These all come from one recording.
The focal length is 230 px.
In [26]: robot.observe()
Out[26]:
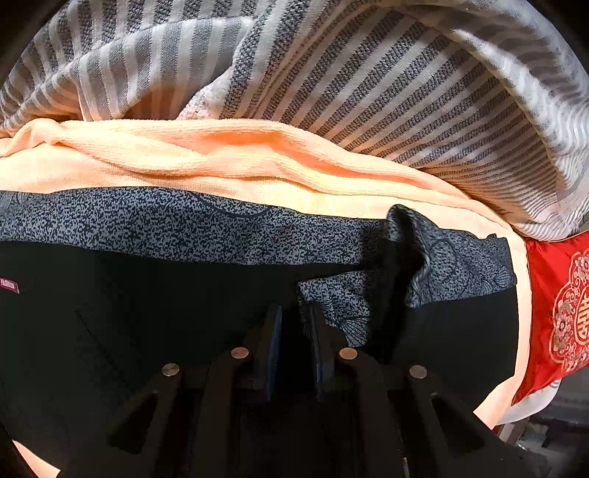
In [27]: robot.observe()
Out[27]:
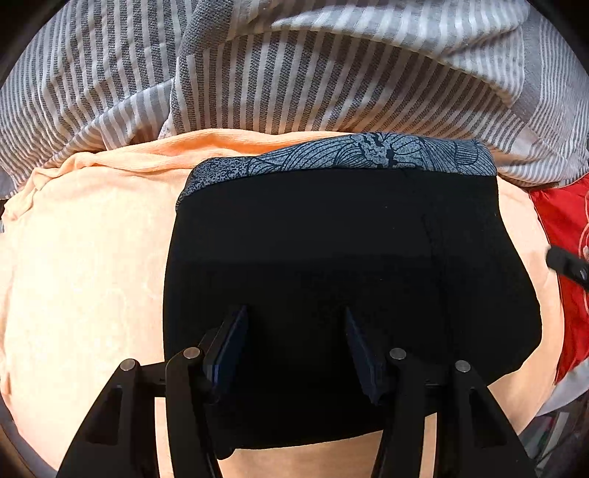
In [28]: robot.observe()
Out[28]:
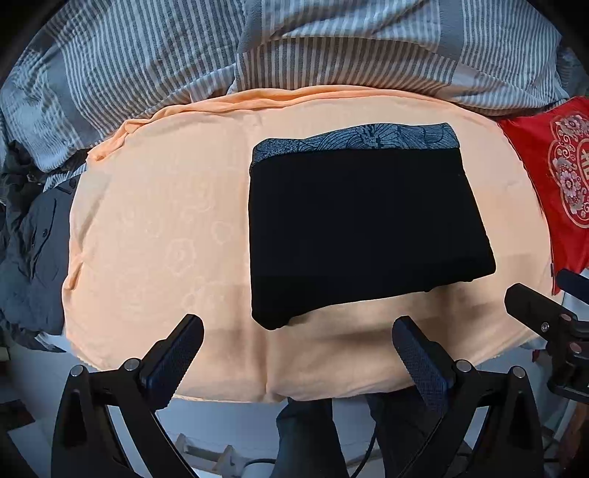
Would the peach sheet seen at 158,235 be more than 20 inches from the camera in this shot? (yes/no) No.
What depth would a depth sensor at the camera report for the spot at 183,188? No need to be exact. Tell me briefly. Somewhere near 13 inches.
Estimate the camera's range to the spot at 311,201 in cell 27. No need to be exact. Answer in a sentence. Its depth is about 5 inches.
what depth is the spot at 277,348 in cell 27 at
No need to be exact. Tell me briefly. Close to 4 inches.
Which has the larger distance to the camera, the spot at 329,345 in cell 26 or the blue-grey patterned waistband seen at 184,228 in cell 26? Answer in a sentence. That's the blue-grey patterned waistband seen at 184,228 in cell 26.
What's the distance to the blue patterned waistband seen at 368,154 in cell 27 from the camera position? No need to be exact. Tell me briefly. Close to 6 inches.
